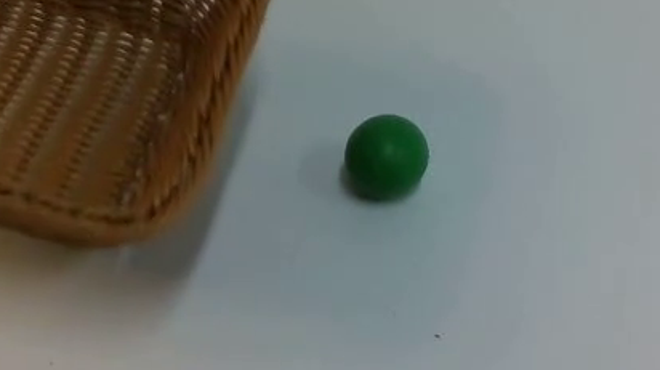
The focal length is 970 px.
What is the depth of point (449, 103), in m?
0.56
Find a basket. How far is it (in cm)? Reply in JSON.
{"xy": [10, 48], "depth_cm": 59.1}
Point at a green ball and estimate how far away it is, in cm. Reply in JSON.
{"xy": [386, 148], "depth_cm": 49.6}
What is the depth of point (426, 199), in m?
0.52
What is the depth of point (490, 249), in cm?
48.9
